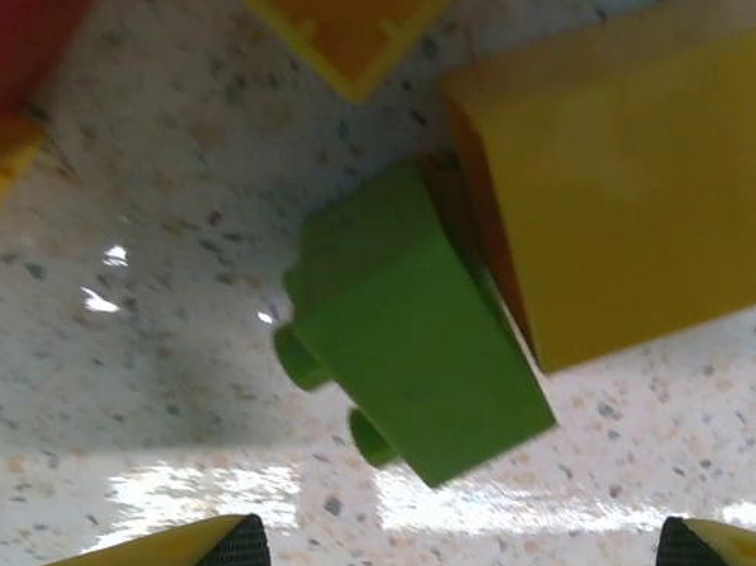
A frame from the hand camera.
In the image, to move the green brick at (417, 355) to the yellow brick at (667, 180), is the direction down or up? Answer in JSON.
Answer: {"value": "up"}
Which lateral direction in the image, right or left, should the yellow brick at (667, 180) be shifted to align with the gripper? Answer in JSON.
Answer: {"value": "left"}
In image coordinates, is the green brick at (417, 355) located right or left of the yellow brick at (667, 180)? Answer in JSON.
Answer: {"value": "left"}
